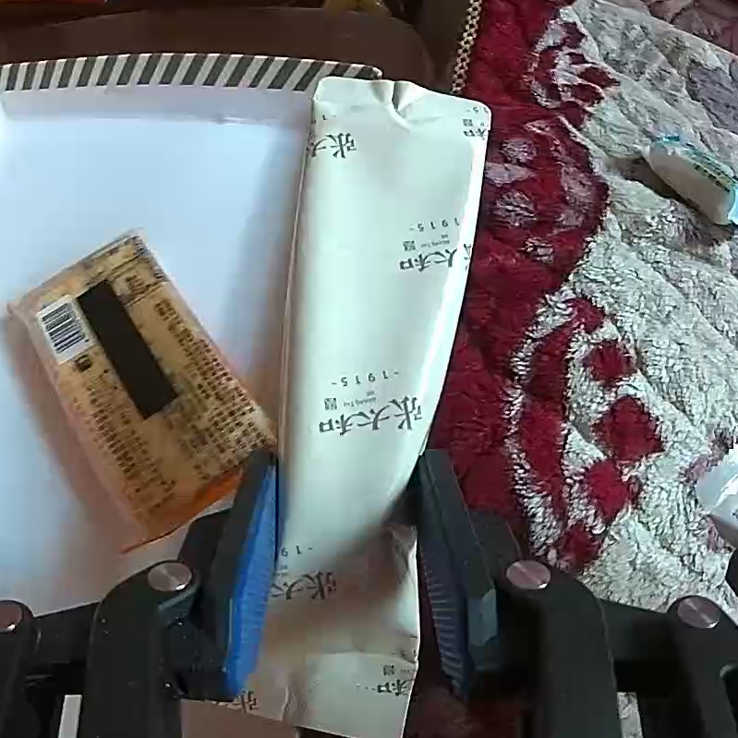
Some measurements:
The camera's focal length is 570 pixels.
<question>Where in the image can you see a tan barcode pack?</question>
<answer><143, 370></answer>
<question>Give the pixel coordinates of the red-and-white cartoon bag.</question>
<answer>I can't answer that: there isn't a red-and-white cartoon bag in the photo.</answer>
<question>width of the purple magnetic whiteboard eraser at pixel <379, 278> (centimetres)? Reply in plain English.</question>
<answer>I can't find the purple magnetic whiteboard eraser in this picture.</answer>
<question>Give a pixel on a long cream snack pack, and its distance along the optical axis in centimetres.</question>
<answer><383, 306>, 12.2 cm</answer>
